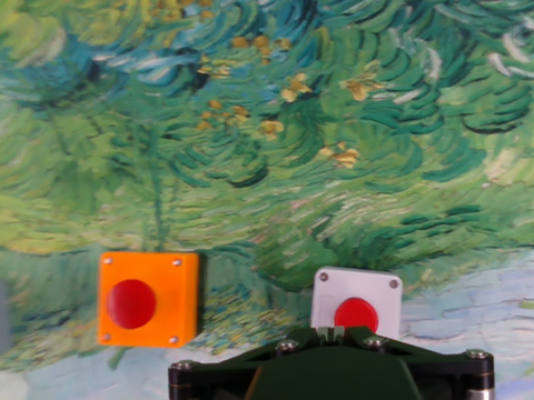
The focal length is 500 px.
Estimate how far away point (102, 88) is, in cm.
50.3
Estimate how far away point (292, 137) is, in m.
0.493
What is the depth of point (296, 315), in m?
0.484
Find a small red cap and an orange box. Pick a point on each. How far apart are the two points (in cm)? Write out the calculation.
Small red cap: at (356, 315), depth ≈ 38.5 cm
Orange box: at (148, 281), depth ≈ 42.5 cm
Offset across the image ≈ 17.5 cm
Depth offset = 42.5 − 38.5 = 4.0 cm
Total distance = √(offset across the image² + depth offset²) = √(17.5² + 4.0²) = 18.0 cm
